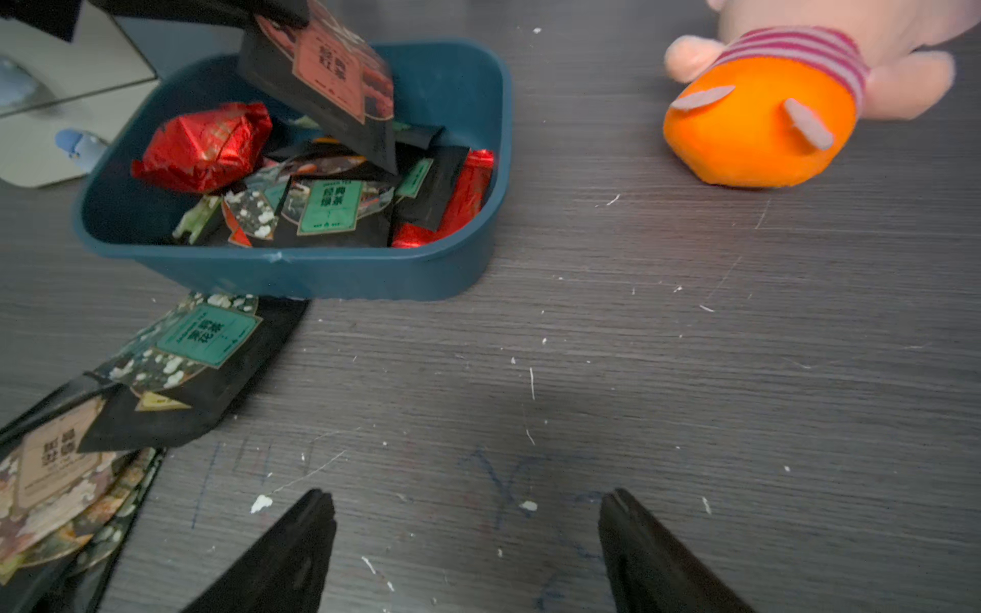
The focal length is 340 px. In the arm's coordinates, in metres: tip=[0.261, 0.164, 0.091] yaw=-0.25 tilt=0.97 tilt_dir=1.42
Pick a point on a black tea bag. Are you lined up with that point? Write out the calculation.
Black tea bag: at (329, 75)
Spot straight below the gripper: (501, 507)
Error right in the image ≈ -0.077 m
Error up in the image ≈ 0.183 m
Image right, in the arm's axes = (cos(yaw), sin(yaw)) = (cos(-0.25), sin(-0.25)) = (0.969, -0.247)
Image up, in the arm's axes = (-sin(yaw), cos(yaw)) = (0.247, 0.969)
Move = error right × image right + error up × image up = -0.077 × (0.969, -0.247) + 0.183 × (0.247, 0.969) = (-0.029, 0.196) m
Goal = tip + move = (0.261, 0.164) + (-0.029, 0.196) = (0.232, 0.360) m
Length of the move = √((-0.029)² + 0.196²) = 0.198 m
Lined up (within 0.02 m)? 0.198 ≥ 0.02, so no
